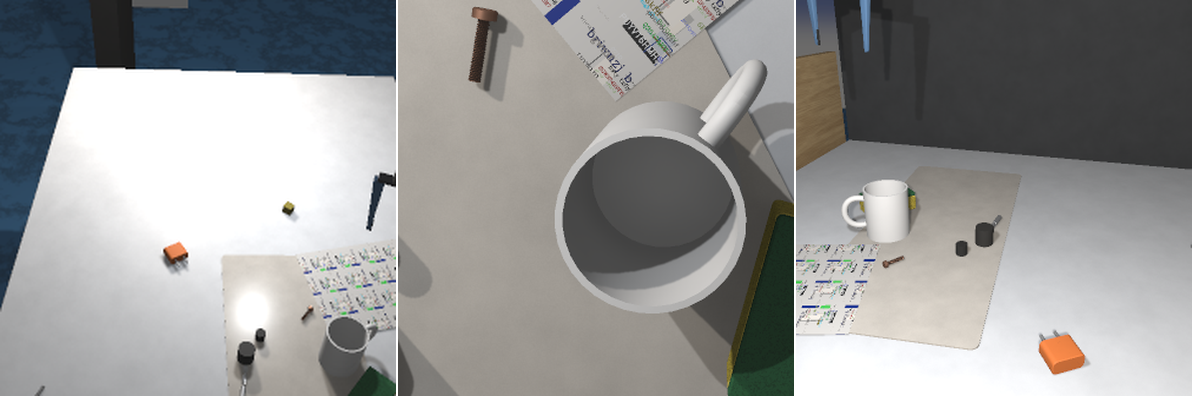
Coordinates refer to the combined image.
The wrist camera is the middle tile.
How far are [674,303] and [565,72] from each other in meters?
0.130

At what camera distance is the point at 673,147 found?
400 mm

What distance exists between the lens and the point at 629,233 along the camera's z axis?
41.3cm

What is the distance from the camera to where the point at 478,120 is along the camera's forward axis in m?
0.414

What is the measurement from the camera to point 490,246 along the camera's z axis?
1.404ft

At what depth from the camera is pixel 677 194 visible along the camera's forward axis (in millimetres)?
405

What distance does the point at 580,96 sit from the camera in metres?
0.405

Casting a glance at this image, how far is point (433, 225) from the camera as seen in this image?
1.408 feet

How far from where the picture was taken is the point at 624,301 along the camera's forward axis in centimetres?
33.7

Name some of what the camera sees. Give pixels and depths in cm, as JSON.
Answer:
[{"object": "mug", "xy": [658, 201], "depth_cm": 40.7}, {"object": "bolt", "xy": [481, 40], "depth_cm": 39.7}]

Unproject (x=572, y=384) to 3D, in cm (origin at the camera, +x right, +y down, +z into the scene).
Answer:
(-1.1, 9.4, 43.9)

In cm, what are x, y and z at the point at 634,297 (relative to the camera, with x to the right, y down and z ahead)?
(1.5, 4.0, 34.2)
